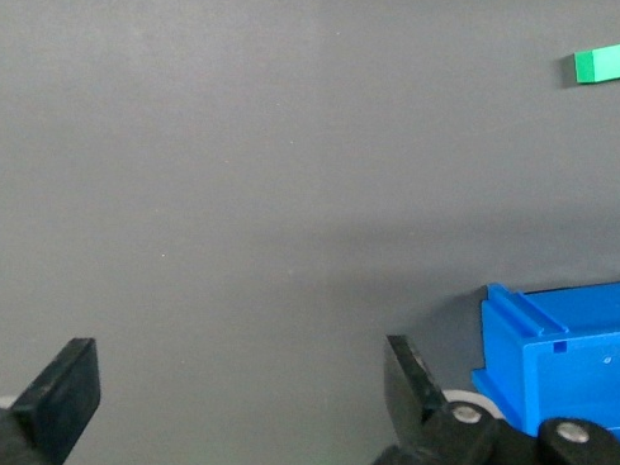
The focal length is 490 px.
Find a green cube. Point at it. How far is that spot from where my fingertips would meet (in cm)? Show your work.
Where the fingertips would meet: at (243, 369), depth ≈ 16.4 cm
Green cube: at (597, 65), depth ≈ 53.8 cm
Forward = object depth - fingertip depth = 53.8 - 16.4 = 37.4 cm
Right of the fingertips ≈ 36.8 cm
Down from the fingertips ≈ -19.4 cm
Straight-line distance = sqrt(forward^2 + right^2 + down^2) = sqrt(37.4^2 + 36.8^2 + (-19.4)^2) = 55.9 cm
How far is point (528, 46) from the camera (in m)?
0.569
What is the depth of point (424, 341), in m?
0.624
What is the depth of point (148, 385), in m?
0.635
